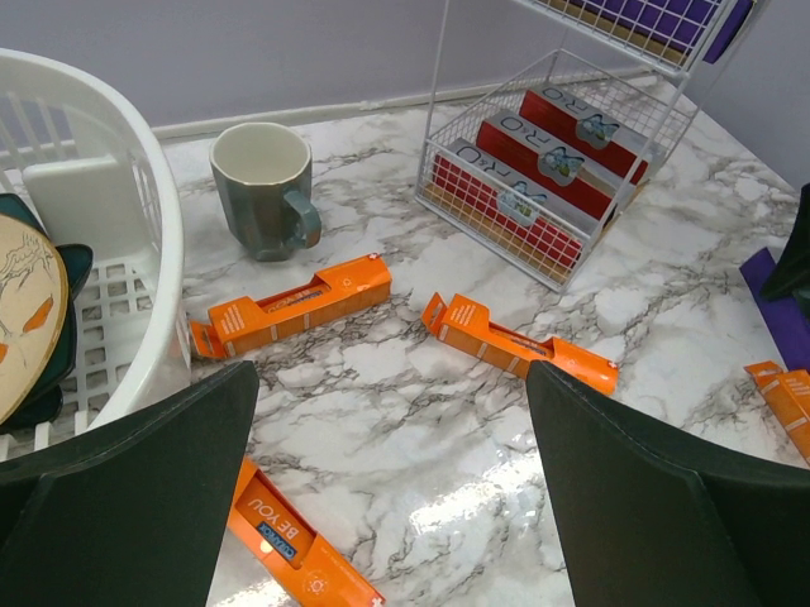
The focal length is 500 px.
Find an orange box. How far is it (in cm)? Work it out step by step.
Pixel: (462, 325)
Endpoints: (427, 308), (612, 389)
Apparent span = sqrt((612 - 427)**2 + (389 - 308)**2) = 202 px
Physical span ~ 17.6 cm
Depth = focal length * physical span / apparent span = 500 * 17.6 / 202 = 43.6 cm
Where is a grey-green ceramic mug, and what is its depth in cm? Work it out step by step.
Pixel: (260, 158)
Endpoints: (255, 123), (275, 259)
Apparent span = sqrt((275 - 255)**2 + (259 - 123)**2) = 137 px
Physical span ~ 12.4 cm
Depth = focal length * physical span / apparent span = 500 * 12.4 / 137 = 45.3 cm
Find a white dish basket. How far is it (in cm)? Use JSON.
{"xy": [82, 158], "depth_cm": 41.3}
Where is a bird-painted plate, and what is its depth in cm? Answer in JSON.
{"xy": [34, 290], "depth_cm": 35.3}
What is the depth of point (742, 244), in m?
0.603
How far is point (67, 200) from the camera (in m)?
0.404
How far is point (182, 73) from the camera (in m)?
0.555
